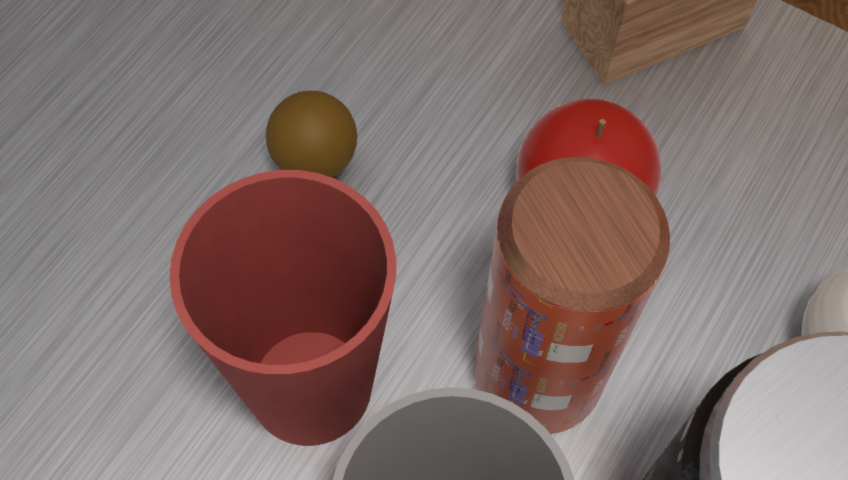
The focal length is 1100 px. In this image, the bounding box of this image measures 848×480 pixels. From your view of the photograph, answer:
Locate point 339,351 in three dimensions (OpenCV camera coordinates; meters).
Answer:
(-0.026, 0.034, 0.338)

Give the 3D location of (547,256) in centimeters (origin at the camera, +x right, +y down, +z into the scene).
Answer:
(3.7, 0.5, 33.0)

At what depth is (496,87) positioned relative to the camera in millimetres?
519

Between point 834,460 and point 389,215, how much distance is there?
246 mm

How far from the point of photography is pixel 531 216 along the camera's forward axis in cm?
33.6

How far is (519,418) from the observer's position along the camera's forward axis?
354 millimetres

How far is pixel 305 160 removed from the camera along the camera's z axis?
46.6 cm

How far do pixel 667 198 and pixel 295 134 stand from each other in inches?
6.60

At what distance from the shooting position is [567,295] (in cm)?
32.6

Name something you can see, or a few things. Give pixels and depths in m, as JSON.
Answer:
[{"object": "can", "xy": [567, 286], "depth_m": 0.326}, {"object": "ball", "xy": [311, 133], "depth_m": 0.462}]

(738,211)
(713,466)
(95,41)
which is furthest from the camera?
(95,41)

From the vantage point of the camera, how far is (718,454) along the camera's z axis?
0.285 meters

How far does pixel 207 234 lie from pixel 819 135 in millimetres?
296

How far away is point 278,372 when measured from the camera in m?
0.334

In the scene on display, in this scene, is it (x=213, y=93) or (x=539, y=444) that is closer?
(x=539, y=444)

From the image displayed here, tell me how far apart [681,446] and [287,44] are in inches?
11.78

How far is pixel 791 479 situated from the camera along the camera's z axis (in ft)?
0.925

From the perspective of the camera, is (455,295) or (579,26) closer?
(455,295)
